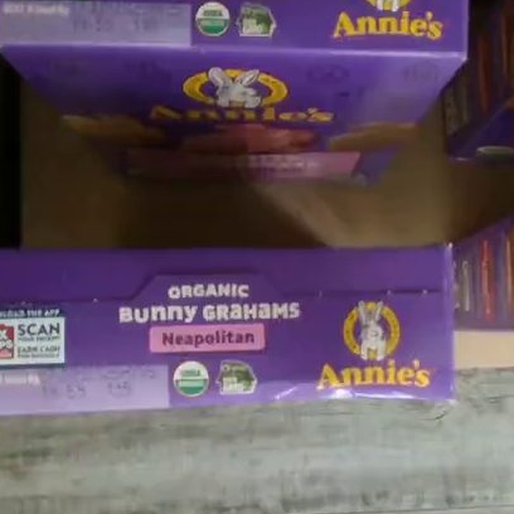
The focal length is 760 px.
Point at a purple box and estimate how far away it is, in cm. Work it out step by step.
Pixel: (73, 331)
Opposite edges: (205, 249), (207, 405)
Span in the image = √((207 - 205)² + (405 - 249)²) = 156 px
Real span ≈ 4.3 cm
Distance from the camera = focal length · real span / span in the image = 760 · 4.3 / 156 = 20.9 cm
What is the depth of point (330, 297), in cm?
21.1
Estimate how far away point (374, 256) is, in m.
0.213
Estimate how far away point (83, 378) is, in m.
0.207
